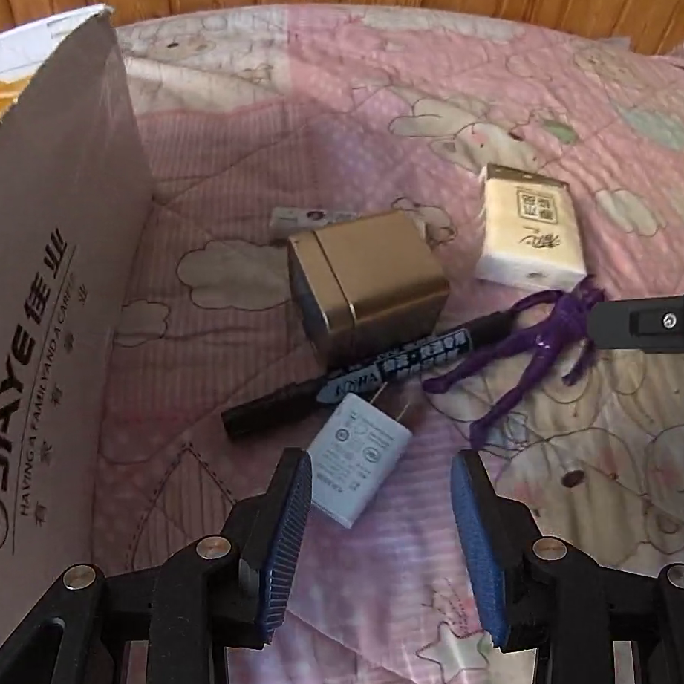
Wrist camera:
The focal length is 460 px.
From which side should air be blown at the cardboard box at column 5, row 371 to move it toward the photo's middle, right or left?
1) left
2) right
1)
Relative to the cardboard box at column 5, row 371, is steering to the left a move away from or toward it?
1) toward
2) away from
1)
